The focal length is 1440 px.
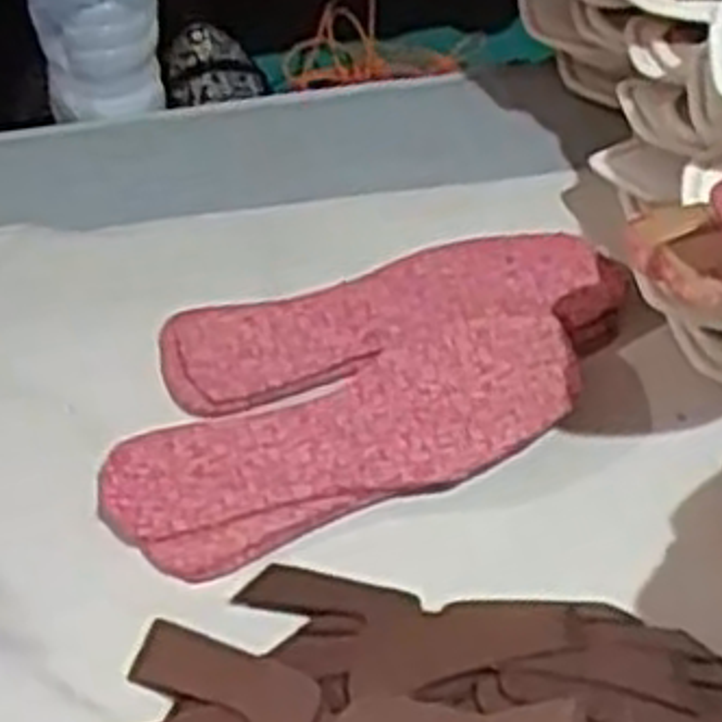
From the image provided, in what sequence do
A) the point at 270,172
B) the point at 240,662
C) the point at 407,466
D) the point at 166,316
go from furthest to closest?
the point at 270,172, the point at 166,316, the point at 407,466, the point at 240,662

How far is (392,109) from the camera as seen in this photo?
93.7 centimetres

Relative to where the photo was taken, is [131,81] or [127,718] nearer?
[127,718]

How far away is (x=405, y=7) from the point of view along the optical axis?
116.8 centimetres

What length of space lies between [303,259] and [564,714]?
354mm

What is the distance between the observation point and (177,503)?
0.688m

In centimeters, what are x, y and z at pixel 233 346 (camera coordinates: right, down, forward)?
(-6.7, -0.8, 76.3)

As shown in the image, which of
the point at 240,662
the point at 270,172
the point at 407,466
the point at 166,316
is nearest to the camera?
the point at 240,662

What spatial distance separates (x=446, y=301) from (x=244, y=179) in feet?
0.559

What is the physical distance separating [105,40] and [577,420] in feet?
1.370

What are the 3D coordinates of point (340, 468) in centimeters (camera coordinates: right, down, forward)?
(-1.0, 5.2, 69.7)

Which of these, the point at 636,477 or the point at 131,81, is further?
the point at 131,81

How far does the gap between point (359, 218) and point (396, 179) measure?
0.142 ft

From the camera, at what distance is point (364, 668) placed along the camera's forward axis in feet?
1.966

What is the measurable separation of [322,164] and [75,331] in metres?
0.192

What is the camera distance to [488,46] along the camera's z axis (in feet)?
3.975

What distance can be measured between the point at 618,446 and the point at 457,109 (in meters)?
0.297

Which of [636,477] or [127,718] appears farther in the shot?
[636,477]

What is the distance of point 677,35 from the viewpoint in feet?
2.567

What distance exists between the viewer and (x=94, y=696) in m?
0.632

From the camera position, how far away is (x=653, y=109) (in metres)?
0.811

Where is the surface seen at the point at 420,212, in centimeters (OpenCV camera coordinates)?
(3.6, -9.0, 86.4)

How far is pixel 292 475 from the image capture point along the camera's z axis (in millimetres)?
693
